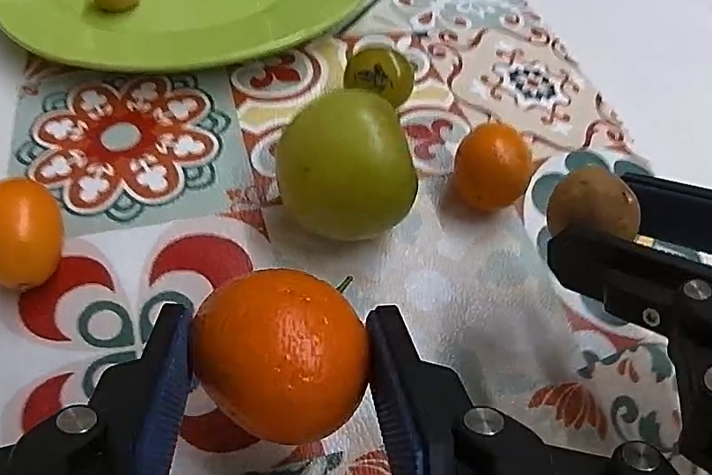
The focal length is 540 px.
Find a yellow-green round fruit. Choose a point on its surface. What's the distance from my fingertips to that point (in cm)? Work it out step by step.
Where the fingertips would meet: pixel (278, 323), depth ≈ 13.1 cm
Yellow-green round fruit: pixel (380, 70), depth ≈ 21.3 cm
Ahead = object depth - fingertip depth = 21.3 - 13.1 = 8.2 cm
Right of the fingertips ≈ 4.1 cm
Down from the fingertips ≈ -8.0 cm
Distance = √(ahead² + right² + down²) = √(8.2² + 4.1² + (-8.0)²) = 12.2 cm
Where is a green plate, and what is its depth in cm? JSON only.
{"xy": [204, 14], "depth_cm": 26.2}
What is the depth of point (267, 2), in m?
0.272
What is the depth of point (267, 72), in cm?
24.5
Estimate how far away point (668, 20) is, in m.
0.314
